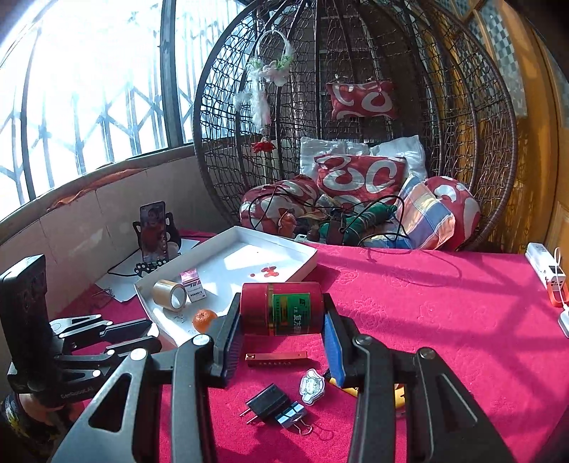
What's the distance between the small orange at (202, 319) and the shallow white tray at (226, 261), in centimeters? 20.7 centimetres
length the red can please
Measure in centimeters. 4.0 centimetres
need width of the red can
Measure in centimeters. 2.7 centimetres
Between the shallow white tray at (226, 261) and the small orange, which is nearer the lens? the small orange
